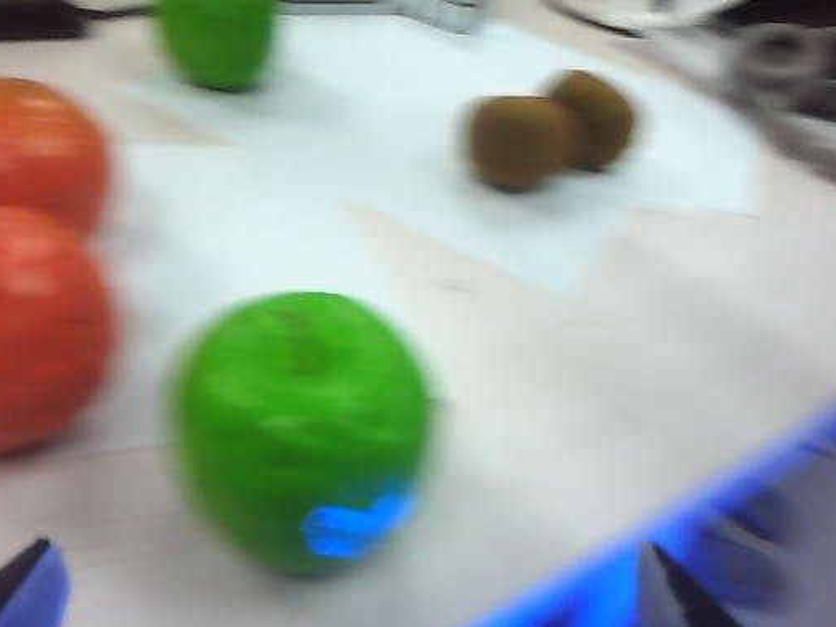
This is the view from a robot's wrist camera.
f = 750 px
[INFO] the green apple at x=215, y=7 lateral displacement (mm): 115 left
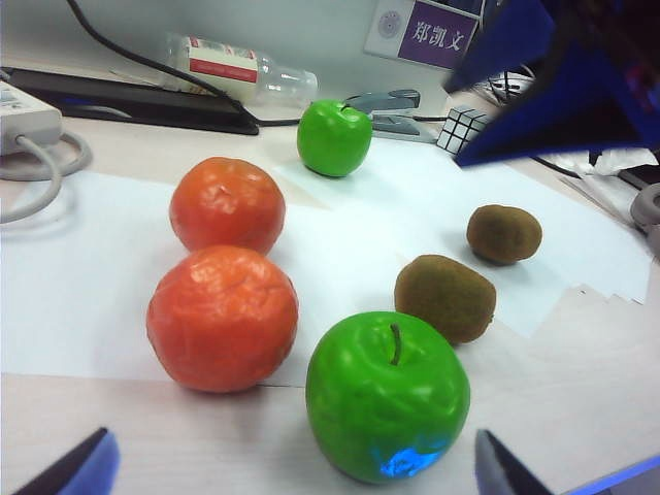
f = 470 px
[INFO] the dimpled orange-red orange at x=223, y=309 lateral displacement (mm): 48 left
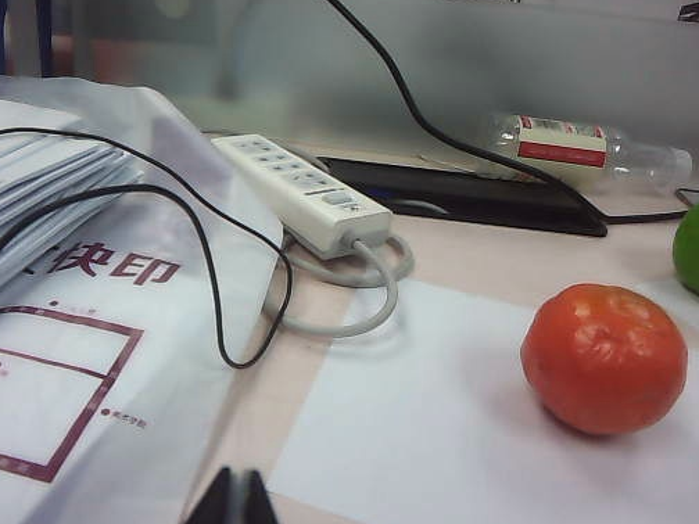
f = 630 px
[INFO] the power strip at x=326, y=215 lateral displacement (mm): 25 right
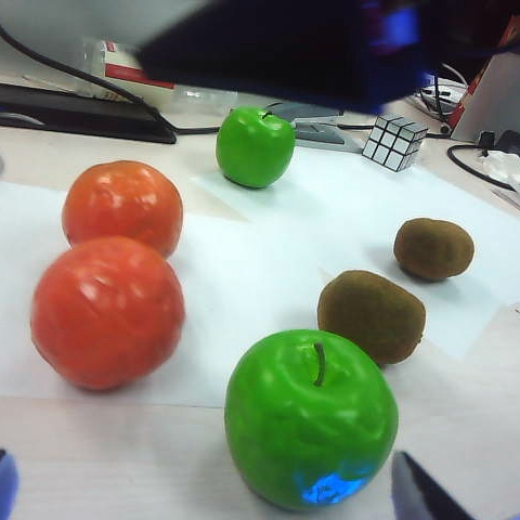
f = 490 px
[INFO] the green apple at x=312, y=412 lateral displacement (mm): 35 right
